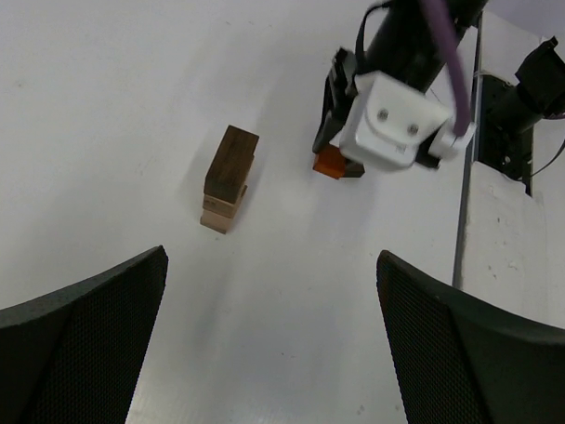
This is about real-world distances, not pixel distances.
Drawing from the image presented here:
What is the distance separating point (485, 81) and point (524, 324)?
0.657m

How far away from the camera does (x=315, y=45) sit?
0.555m

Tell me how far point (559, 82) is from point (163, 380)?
1.903 feet

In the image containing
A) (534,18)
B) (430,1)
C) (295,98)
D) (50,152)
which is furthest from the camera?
(534,18)

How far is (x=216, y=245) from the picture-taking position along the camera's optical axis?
385 mm

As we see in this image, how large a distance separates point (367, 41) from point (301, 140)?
24.1cm

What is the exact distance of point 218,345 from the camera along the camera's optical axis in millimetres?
346

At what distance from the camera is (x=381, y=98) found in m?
0.203

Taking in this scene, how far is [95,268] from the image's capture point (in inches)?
13.62

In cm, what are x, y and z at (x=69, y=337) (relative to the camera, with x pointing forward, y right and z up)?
(8.4, -4.9, -2.9)

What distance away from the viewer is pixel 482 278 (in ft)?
1.480

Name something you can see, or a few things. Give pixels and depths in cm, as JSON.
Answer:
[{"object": "wood block tower", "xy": [228, 178], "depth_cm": 30.2}]

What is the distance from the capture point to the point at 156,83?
45.1cm

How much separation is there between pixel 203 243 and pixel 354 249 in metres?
0.174

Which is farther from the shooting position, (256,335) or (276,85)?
(276,85)

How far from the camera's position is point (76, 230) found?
356 mm

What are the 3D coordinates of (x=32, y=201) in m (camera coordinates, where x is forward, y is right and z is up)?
(0.356, -0.246, 0.010)

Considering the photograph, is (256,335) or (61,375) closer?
(61,375)
